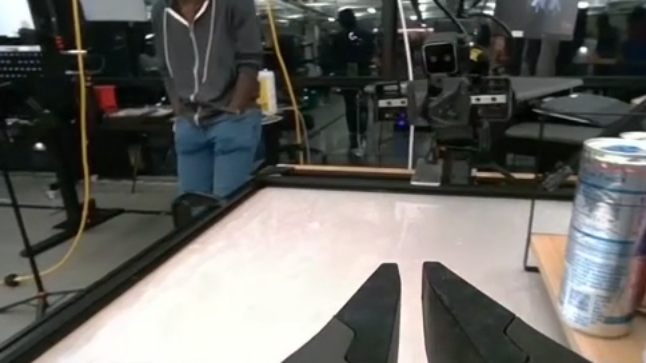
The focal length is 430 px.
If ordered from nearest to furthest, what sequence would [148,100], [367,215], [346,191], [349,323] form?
[349,323], [367,215], [346,191], [148,100]

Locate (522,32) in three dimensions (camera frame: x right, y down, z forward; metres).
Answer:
(0.491, -0.366, 1.032)

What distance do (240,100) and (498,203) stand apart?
1.385 metres

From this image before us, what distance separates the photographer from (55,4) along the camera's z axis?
3.807 metres

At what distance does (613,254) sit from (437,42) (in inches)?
15.03

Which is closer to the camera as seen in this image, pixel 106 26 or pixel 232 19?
pixel 232 19

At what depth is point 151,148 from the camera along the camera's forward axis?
3893 mm

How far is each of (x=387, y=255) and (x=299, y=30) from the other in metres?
3.439

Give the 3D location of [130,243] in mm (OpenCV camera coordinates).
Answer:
(-1211, 398, 2842)

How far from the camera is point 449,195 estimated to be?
2.438ft

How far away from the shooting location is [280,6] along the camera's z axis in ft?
12.046

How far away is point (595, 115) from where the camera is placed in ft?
3.324

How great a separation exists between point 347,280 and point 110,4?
150.15 inches

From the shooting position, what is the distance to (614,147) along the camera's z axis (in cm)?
27.8

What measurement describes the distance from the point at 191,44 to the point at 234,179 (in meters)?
0.577

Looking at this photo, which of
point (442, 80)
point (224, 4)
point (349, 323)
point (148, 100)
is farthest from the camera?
point (148, 100)

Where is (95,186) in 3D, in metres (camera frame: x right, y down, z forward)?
(-1.934, 0.048, 3.898)

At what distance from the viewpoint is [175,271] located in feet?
1.716

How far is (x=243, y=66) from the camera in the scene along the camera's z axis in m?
1.846

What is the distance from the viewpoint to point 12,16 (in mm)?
3770

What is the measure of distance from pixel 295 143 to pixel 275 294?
2.487m

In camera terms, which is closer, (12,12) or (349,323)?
(349,323)

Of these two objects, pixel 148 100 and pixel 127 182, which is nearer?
pixel 148 100
